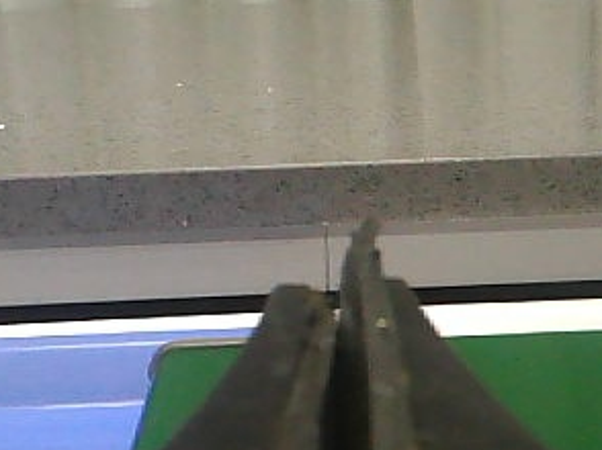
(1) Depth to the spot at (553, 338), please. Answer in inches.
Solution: 17.5 inches from the camera.
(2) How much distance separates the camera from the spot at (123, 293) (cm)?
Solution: It's about 64.1 centimetres away.
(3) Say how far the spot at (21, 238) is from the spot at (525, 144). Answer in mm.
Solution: My estimate is 314 millimetres.
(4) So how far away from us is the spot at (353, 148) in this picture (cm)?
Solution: 62.9 centimetres from the camera.
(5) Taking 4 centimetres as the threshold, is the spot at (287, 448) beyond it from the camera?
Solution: Yes
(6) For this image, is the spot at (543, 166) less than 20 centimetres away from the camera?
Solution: No
